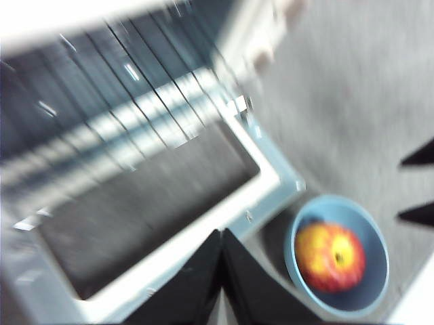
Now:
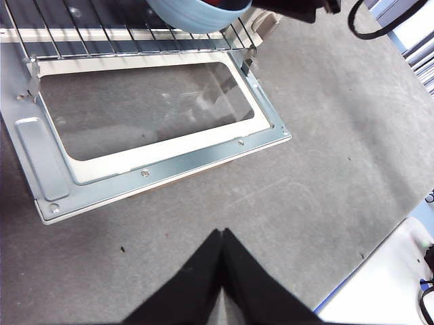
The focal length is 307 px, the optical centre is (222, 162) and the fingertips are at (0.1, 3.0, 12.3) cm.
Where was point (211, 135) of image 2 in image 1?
[216, 213]
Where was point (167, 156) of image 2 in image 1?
[173, 261]
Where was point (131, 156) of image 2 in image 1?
[138, 275]
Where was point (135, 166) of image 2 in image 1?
[141, 287]
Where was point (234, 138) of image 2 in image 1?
[241, 210]
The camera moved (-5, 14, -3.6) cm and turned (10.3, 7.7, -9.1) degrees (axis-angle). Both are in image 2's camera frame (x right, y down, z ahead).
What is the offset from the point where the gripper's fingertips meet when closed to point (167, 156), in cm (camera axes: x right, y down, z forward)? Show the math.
Same point in image 1: (173, 261)
Lens distortion: small
Without the rotation = (173, 261) rotated by (-10.3, -7.7, 9.1) degrees = (102, 317)
Shift in y = 317 - 156 = 161 px
Pixels from centre = 317 - 162 = 155 px
Depth = (focal length · move down - pixels from centre · move ahead) / shift = (307 · 14 - 155 · (-3.6)) / 161 = (4298 - (-558)) / 161 = 4856 / 161 = 30.2 cm
Right of the camera = (x - centre x) · depth / focal length = (167 - 222) · 30.2 / 307 = -5.4 cm
Down from the camera = (y - centre y) · depth / focal length = (156 - 162) · 30.2 / 307 = -0.6 cm
Offset = (right, down, depth) - fingertips = (-5.4, -0.6, 30.2) - (0.1, 3.0, 12.3) = (-5.5, -3.6, 17.9) cm
Is that point where the fingertips would close? no
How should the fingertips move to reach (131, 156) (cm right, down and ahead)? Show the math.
Same point in image 1: (138, 275)
Lens distortion: small
Without the rotation = (138, 275) rotated by (-10.3, -7.7, 9.1) degrees = (58, 330)
Shift in y = 330 - 156 = 174 px
Pixels from centre = 330 - 162 = 168 px
Depth = (focal length · move down - pixels from centre · move ahead) / shift = (307 · 14 - 168 · (-3.6)) / 174 = (4298 - (-604.8)) / 174 = 4902.8 / 174 = 28.2 cm
Right of the camera = (x - centre x) · depth / focal length = (131 - 222) · 28.2 / 307 = -8.4 cm
Down from the camera = (y - centre y) · depth / focal length = (156 - 162) · 28.2 / 307 = -0.6 cm
Offset = (right, down, depth) - fingertips = (-8.4, -0.6, 28.2) - (0.1, 3.0, 12.3) = (-8.5, -3.6, 15.9) cm
Is that point where the fingertips would close? no
